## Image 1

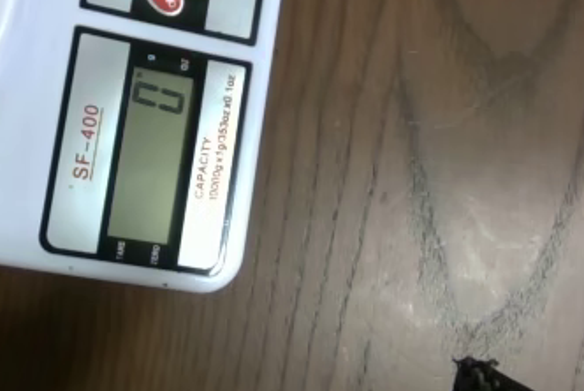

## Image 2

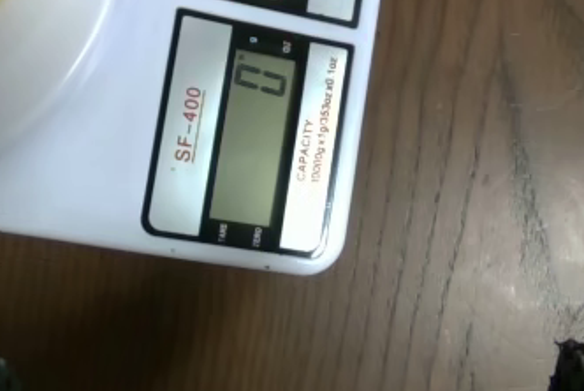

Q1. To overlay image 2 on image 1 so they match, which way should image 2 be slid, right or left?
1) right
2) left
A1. 2

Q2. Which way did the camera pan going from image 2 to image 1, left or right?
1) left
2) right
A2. 2

